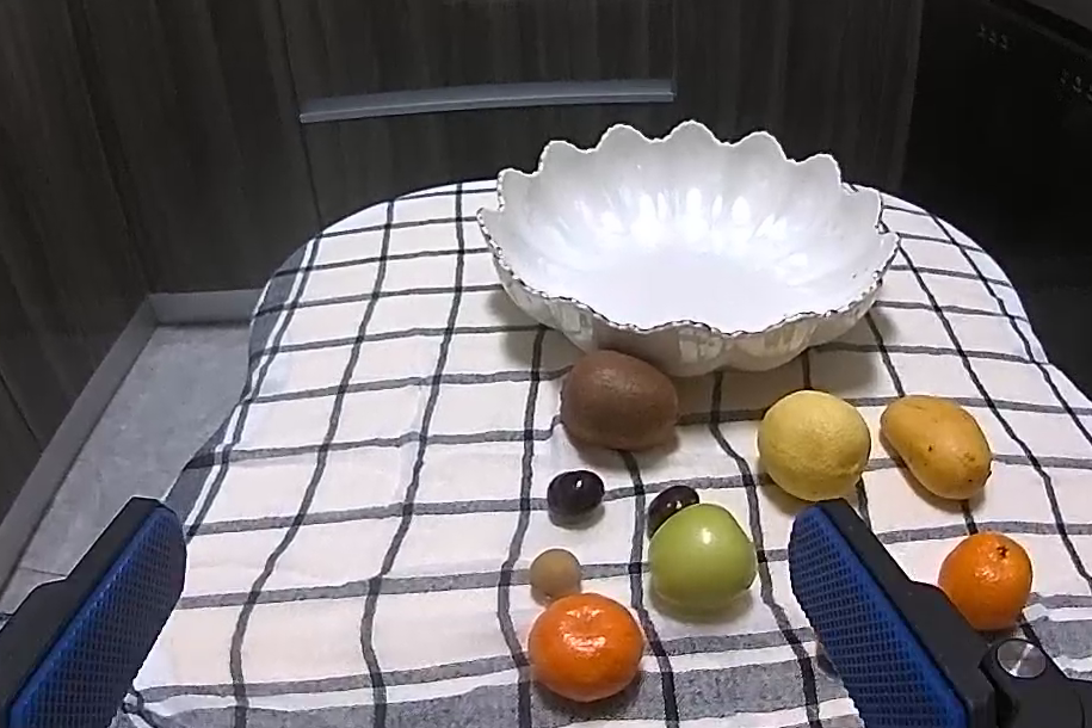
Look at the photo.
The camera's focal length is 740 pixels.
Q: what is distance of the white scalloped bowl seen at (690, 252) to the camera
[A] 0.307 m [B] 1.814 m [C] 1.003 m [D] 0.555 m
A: [D] 0.555 m
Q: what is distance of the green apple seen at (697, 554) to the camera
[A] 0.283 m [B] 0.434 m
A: [A] 0.283 m
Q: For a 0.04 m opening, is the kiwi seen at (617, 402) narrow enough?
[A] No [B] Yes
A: [A] No
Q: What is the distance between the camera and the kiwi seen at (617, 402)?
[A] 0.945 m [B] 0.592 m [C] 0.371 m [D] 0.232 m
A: [C] 0.371 m
